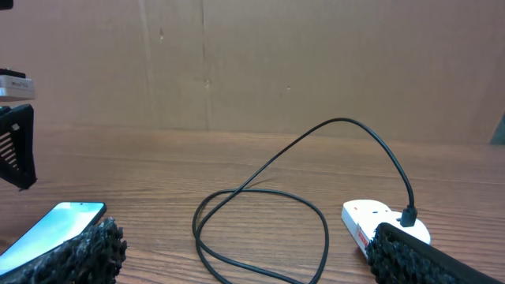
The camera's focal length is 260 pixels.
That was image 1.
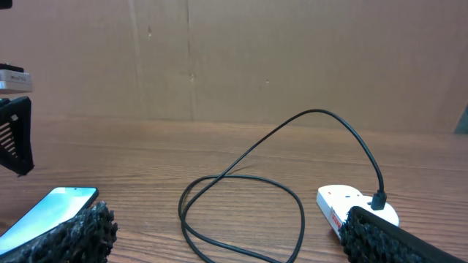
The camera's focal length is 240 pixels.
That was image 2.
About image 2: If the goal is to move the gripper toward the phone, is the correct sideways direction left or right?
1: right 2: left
2: left

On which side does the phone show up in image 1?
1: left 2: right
1: left

